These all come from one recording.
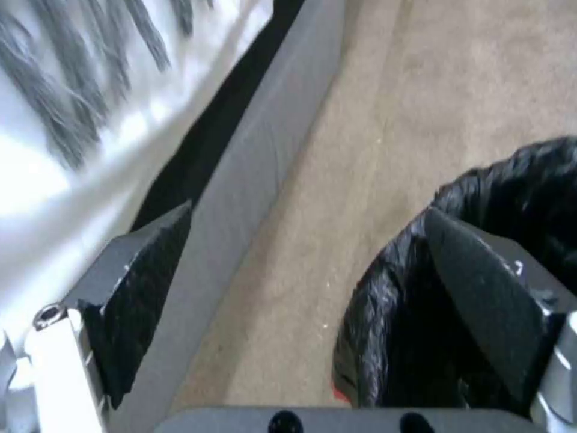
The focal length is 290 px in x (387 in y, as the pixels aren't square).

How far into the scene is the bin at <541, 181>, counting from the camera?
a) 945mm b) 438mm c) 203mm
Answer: c)
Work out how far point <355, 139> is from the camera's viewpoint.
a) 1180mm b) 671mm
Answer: b)
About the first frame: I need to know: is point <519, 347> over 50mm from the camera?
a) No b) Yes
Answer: b)
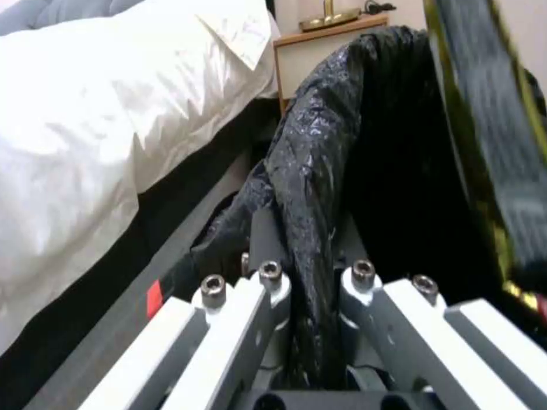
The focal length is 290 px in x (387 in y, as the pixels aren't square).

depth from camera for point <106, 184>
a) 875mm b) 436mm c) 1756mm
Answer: b)
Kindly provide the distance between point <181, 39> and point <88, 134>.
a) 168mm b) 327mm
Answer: b)
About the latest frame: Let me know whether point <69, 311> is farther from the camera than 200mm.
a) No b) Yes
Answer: b)
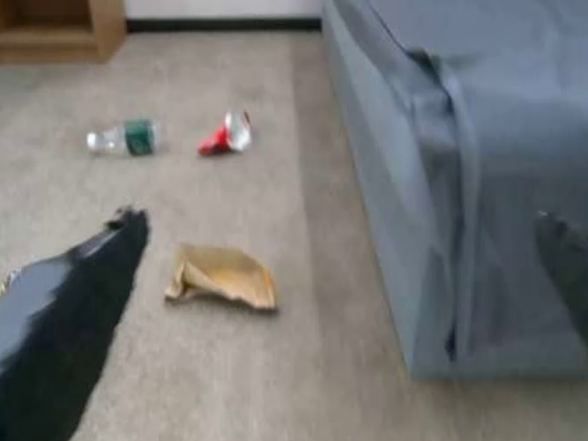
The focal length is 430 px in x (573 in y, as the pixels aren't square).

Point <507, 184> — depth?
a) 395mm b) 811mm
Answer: a)
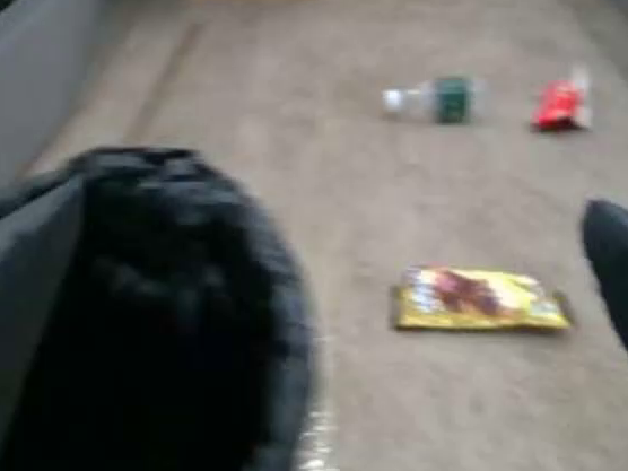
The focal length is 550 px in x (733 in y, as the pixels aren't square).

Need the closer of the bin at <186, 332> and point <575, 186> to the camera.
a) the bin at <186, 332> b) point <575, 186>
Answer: a)
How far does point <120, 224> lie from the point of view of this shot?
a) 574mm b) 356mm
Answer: b)
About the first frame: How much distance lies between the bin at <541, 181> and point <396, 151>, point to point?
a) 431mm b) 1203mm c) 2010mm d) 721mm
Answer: a)
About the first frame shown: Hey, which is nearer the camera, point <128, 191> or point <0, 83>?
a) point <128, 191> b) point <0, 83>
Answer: b)
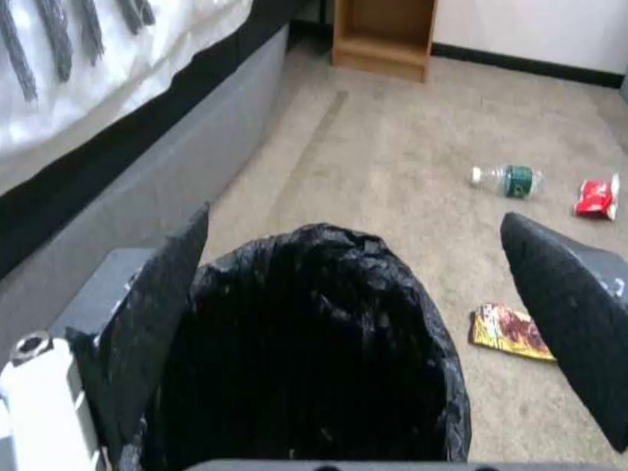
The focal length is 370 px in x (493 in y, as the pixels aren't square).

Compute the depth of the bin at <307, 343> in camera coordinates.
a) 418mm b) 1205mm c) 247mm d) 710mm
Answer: a)
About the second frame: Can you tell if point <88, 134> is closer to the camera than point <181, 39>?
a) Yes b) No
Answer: a)
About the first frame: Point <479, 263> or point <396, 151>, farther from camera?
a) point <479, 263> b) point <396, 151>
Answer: b)
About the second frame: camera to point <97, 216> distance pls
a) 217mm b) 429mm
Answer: b)
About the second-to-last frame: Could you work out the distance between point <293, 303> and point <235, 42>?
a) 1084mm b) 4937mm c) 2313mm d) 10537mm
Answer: a)
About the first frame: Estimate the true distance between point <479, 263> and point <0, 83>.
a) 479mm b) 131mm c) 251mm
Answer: c)
